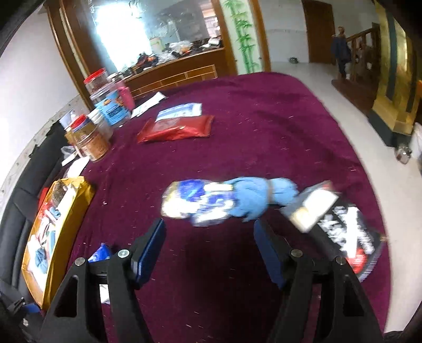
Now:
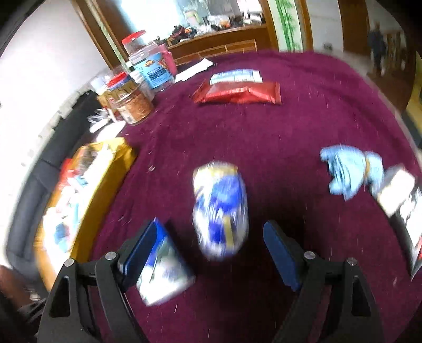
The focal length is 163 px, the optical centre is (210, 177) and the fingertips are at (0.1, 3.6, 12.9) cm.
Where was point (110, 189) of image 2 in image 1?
[76, 221]
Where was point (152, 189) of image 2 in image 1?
[106, 220]
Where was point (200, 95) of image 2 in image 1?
[143, 135]
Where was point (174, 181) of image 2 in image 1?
[121, 213]
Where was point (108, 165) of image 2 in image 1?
[72, 200]
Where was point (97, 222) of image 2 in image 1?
[67, 248]
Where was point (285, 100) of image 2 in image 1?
[214, 132]
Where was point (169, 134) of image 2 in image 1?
[118, 173]
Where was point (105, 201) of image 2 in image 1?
[72, 231]
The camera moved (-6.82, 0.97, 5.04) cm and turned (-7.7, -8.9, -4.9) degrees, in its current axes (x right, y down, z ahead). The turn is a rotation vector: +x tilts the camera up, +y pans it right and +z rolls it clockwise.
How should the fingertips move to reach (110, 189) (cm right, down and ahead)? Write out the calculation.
Same point in image 1: (76, 221)
Lens distortion: too large to triangulate
Depth by eye ~ 22.9 cm
Right of the camera ~ -16.3 cm
Down from the camera ~ 2.0 cm
Offset = (right, down, depth) - fingertips = (-16.3, 2.0, 22.9) - (0.1, 3.6, 12.9) = (-16.4, -1.6, 10.0) cm
Between the fingers? no
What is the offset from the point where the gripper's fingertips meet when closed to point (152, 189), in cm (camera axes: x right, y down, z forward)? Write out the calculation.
Same point in image 1: (106, 220)
Lens distortion: too large to triangulate
Depth by eye ~ 21.7 cm
Right of the camera ~ -8.1 cm
Down from the camera ~ 1.6 cm
Offset = (right, down, depth) - fingertips = (-8.1, 1.6, 21.7) - (0.1, 3.6, 12.9) = (-8.2, -2.0, 8.8) cm
Between the fingers? no
